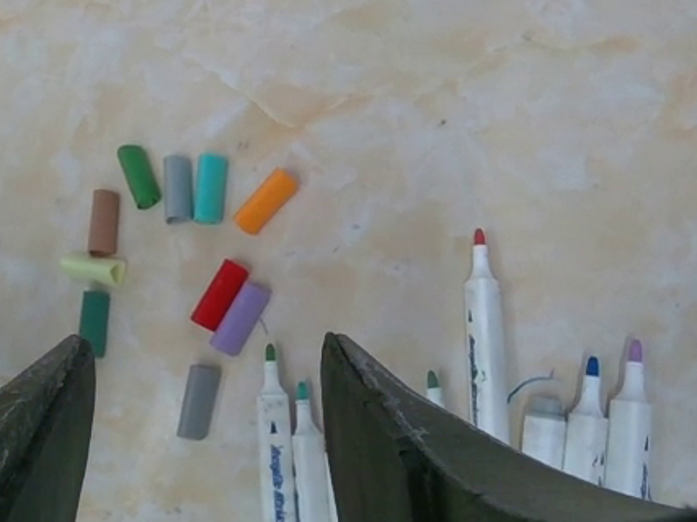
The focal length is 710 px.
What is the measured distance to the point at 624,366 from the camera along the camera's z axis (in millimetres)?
262

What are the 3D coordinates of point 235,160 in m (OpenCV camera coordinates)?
(-0.051, -0.045, 0.316)

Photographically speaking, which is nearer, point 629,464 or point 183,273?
point 629,464

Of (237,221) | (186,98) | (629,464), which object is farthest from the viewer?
(186,98)

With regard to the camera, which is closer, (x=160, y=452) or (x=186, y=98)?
(x=160, y=452)

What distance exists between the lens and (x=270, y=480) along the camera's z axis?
0.888 ft

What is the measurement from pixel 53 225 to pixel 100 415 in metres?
0.098

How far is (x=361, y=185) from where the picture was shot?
0.299 metres

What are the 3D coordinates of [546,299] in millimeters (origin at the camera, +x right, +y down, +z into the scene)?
(70, 14, 273)

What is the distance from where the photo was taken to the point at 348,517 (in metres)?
0.123

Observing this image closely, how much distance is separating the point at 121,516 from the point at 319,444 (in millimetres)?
96

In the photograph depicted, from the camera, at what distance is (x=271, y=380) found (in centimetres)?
28.4

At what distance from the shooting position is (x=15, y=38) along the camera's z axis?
36.6cm

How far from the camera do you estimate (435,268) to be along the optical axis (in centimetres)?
28.4

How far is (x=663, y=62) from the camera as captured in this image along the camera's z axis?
28.0cm

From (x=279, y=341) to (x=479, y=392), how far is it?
0.081m

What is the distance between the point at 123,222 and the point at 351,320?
0.395ft

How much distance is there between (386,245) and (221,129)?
96 millimetres

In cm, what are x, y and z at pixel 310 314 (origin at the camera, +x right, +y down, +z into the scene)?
(-1.6, 2.2, 29.2)

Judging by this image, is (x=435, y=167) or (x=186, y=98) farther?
(x=186, y=98)

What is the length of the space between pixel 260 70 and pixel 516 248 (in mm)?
139

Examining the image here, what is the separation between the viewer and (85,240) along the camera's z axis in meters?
0.327

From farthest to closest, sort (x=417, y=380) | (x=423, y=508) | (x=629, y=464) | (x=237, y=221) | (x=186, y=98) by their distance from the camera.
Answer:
(x=186, y=98) → (x=237, y=221) → (x=417, y=380) → (x=629, y=464) → (x=423, y=508)
